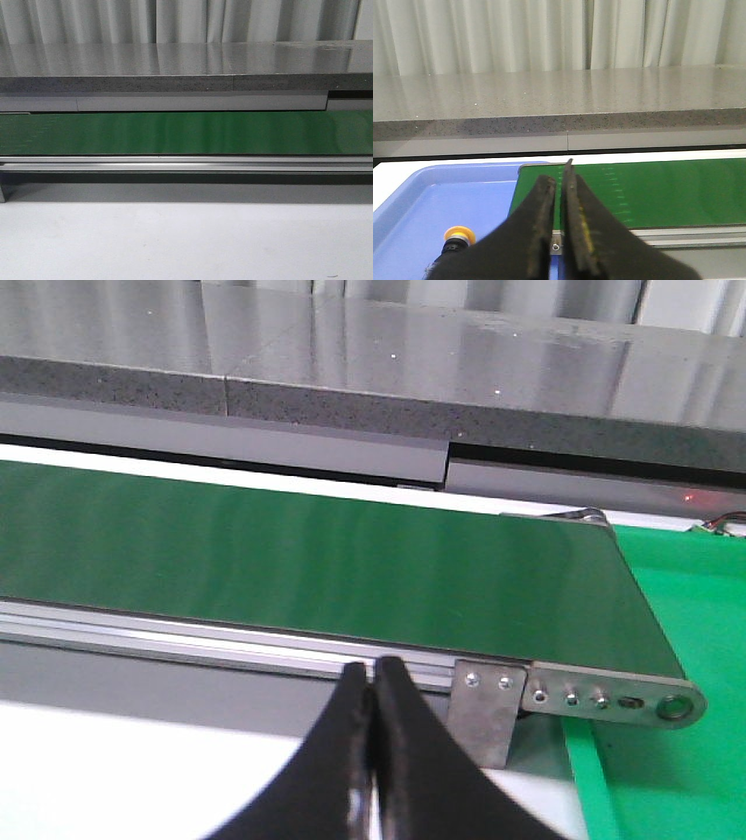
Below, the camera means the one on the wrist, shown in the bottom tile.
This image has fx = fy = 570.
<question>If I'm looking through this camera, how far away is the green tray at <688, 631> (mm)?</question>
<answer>413 mm from the camera.</answer>
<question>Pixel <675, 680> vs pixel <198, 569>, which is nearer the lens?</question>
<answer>Pixel <675, 680> is in front.</answer>
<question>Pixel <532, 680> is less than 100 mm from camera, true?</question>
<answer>nope</answer>
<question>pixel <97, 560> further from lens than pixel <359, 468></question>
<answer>nope</answer>
